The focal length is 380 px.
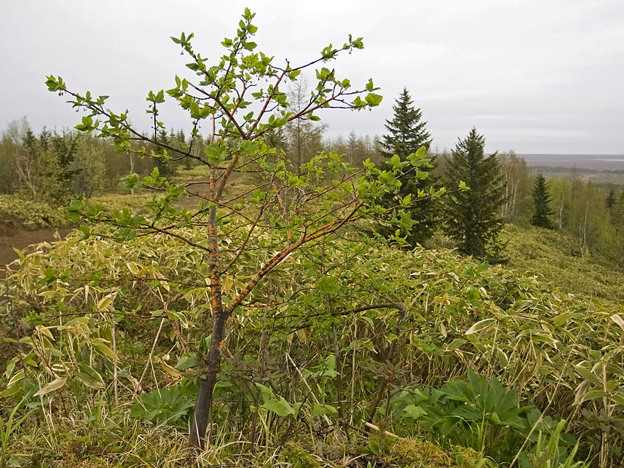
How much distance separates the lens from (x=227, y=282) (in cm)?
222

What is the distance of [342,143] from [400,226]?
36602 mm

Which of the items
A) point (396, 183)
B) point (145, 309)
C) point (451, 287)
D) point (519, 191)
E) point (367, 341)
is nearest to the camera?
point (396, 183)

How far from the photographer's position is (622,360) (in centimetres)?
196

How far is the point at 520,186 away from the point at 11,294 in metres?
37.4

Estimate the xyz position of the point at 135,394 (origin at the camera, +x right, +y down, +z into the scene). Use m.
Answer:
(-0.82, 0.74, 1.76)

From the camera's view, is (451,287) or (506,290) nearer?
(451,287)

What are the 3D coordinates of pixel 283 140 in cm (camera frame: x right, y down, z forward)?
(-90, -299, 1211)

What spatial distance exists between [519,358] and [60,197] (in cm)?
1529

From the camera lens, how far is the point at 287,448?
145 cm

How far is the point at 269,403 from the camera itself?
119 cm

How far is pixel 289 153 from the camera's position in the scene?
40.3 feet

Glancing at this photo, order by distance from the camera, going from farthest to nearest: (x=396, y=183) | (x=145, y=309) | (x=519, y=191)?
(x=519, y=191), (x=145, y=309), (x=396, y=183)

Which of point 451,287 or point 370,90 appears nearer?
point 370,90

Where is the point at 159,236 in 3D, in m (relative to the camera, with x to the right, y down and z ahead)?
(-1.52, 0.03, 3.80)

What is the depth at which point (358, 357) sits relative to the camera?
2206 mm

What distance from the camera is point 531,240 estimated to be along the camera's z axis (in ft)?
80.6

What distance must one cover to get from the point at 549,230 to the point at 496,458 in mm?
34205

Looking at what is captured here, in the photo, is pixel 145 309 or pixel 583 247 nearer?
pixel 145 309

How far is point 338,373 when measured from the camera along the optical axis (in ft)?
5.77

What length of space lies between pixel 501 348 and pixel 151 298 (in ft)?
7.72

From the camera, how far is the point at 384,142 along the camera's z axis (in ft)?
45.1

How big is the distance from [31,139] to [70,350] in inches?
1142
